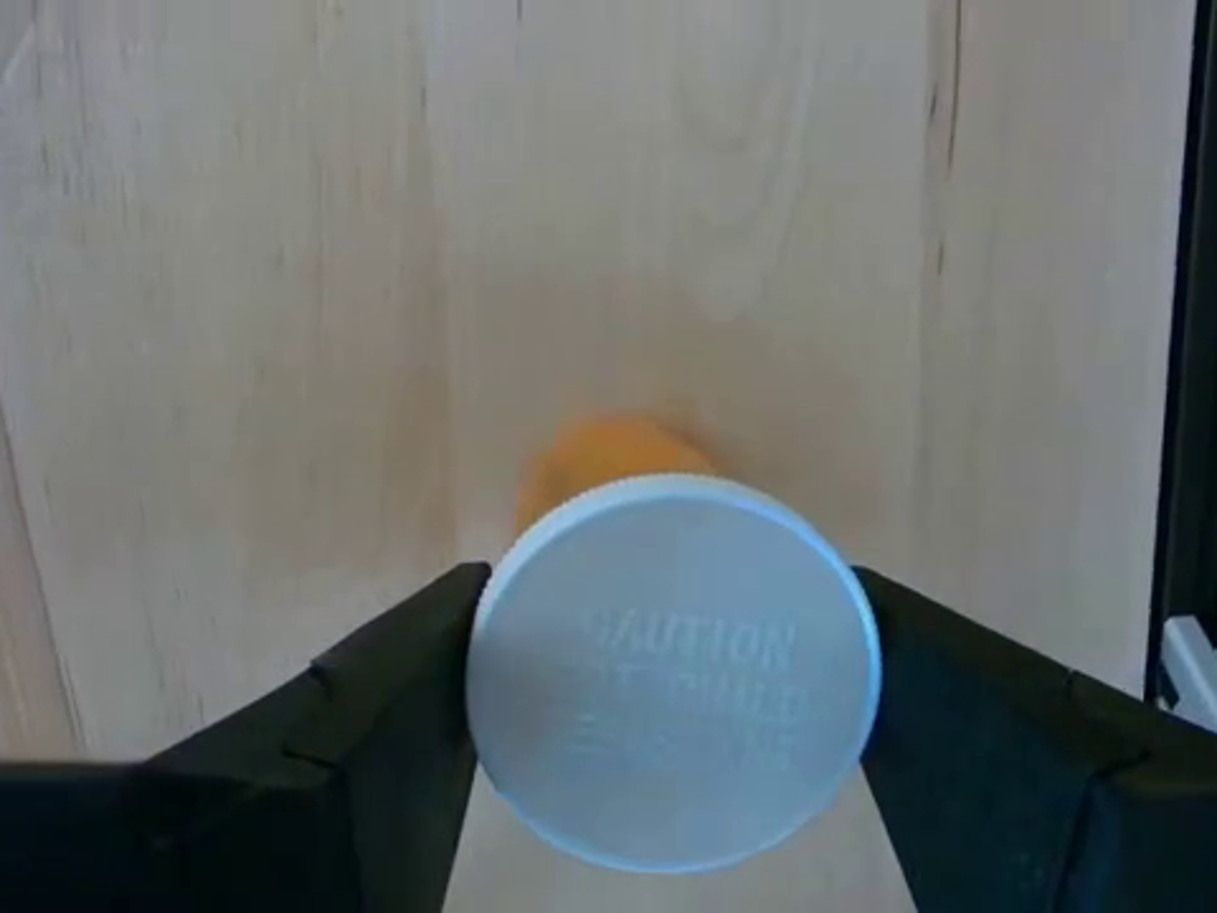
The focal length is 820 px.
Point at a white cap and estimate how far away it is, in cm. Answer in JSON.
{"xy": [678, 660], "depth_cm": 8.5}
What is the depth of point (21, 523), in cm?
14.9
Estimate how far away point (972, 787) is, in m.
0.074
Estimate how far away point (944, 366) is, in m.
0.165
